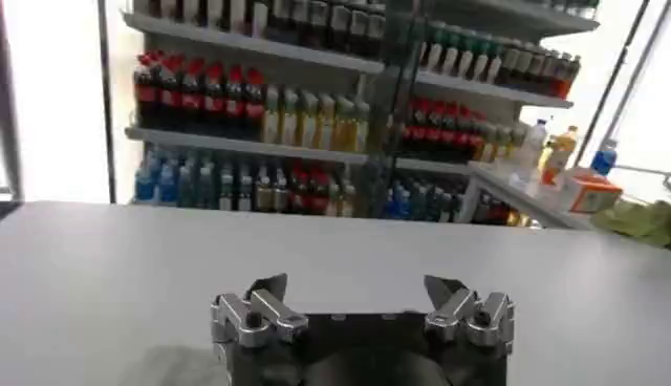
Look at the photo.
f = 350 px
The tabletop located at (105, 262) sits 421 mm from the camera.
Measured from the camera, the surface at (535, 224) is 1778 mm away.
Measured from the camera, the surface at (461, 36) is 1397 mm away.
Of the two, the surface at (55, 62) and the surface at (4, 233), the one nearest the camera is the surface at (4, 233).
From the viewpoint of this photo, the surface at (192, 212) is 576 mm away.
